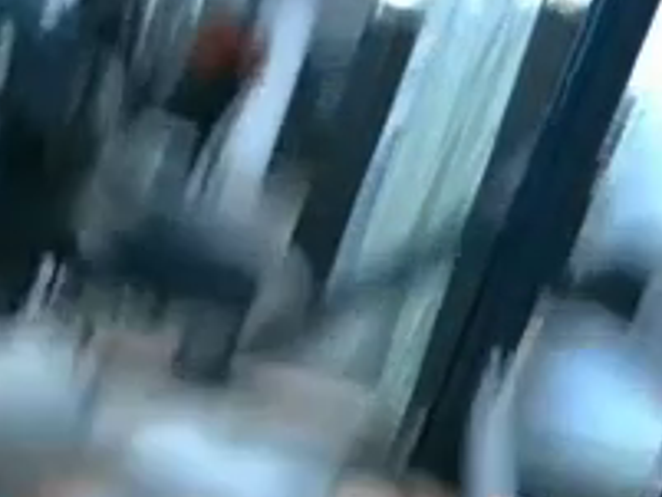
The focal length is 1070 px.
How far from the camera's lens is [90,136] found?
653 millimetres

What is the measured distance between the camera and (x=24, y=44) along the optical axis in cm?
58.5

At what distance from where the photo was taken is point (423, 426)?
830 mm

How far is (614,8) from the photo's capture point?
0.79 metres

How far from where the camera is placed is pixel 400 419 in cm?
84.8
